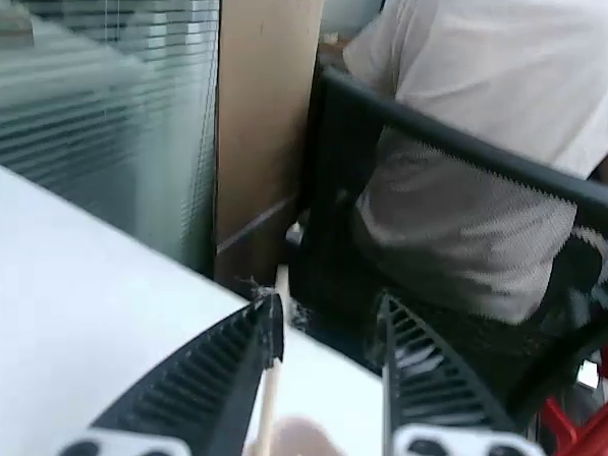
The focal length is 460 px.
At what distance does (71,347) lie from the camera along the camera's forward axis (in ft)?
1.31

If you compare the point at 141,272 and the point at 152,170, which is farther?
the point at 152,170

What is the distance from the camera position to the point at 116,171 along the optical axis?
1.01m

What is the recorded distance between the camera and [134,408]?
8.6 cm

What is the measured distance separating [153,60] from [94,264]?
635 mm

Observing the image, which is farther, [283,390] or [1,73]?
[1,73]

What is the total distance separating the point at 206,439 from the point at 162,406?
0.01m

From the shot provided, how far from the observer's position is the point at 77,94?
2.880 feet

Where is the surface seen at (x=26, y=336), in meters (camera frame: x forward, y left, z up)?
(0.401, 0.241, -0.094)

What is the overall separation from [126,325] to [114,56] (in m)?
0.67

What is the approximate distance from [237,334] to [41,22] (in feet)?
2.89

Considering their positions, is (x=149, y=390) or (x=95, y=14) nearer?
(x=149, y=390)

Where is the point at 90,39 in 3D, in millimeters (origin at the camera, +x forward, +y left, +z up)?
(858, 396, 350)

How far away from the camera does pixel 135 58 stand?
3.102ft

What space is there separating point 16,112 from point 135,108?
0.24 metres

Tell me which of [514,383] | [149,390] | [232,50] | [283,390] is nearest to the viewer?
[149,390]

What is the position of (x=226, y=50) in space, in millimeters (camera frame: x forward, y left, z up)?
(1003, 168, 385)

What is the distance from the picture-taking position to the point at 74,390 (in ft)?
1.21

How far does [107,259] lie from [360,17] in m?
1.52

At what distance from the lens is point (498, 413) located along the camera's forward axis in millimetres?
87

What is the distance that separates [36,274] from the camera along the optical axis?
46.1 centimetres

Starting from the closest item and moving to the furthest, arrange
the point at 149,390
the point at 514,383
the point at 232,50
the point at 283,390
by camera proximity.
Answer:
the point at 149,390 < the point at 283,390 < the point at 514,383 < the point at 232,50

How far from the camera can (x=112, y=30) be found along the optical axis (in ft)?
2.91
